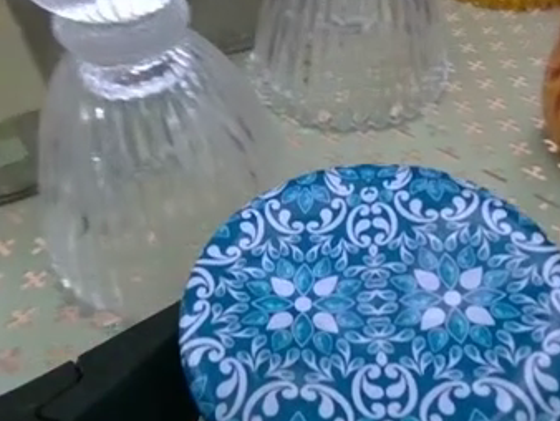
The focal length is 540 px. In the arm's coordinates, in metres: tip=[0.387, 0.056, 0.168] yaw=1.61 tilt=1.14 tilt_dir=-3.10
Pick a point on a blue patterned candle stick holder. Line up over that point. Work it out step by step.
Blue patterned candle stick holder: at (383, 324)
Spot straight below the gripper: (374, 322)
Error right in the picture ≈ -0.001 m
Error up in the picture ≈ -0.020 m
Picture right, in the arm's axes = (cos(yaw), sin(yaw)) = (cos(1.61), sin(1.61)) = (-0.039, 0.999)
Picture up, in the arm's axes = (-sin(yaw), cos(yaw)) = (-0.999, -0.039)
Move = error right * picture right + error up * picture up = -0.001 * (-0.039, 0.999) + (-0.020) * (-0.999, -0.039) = (0.020, 0.000) m
Target = tip + move = (0.387, 0.056) + (0.020, 0.000) = (0.407, 0.056) m
Distance to move = sqrt(0.020^2 + 0.000^2) = 0.02000 m
Lined up already (within 0.02 m)? 0.02000 >= 0.02, so no
